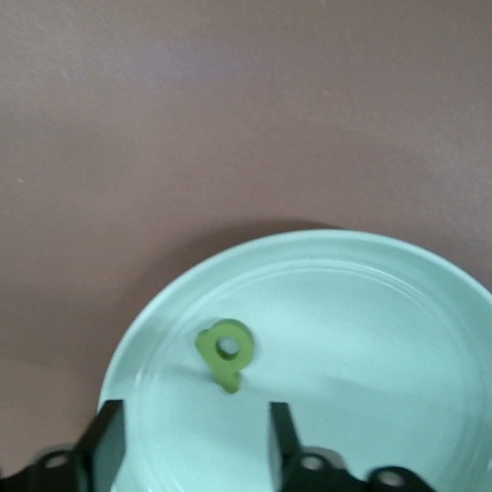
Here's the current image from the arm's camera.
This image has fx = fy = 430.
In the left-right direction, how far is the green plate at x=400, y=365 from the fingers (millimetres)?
93 mm to the right.
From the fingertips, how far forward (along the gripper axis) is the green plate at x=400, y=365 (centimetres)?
Around 4.0 cm.
